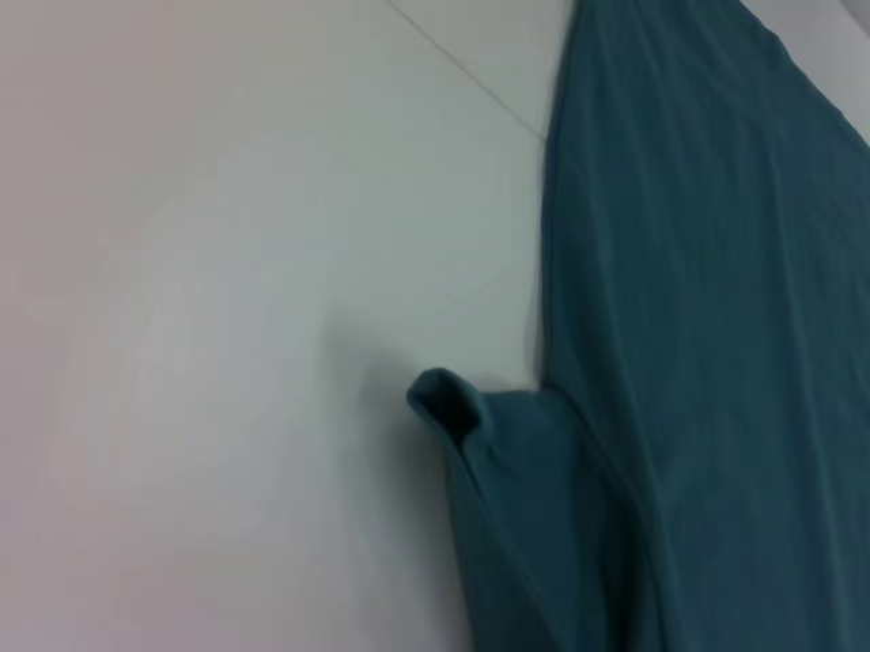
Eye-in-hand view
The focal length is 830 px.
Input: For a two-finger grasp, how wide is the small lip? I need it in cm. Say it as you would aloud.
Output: two centimetres
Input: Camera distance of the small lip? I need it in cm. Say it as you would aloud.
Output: twenty-four centimetres
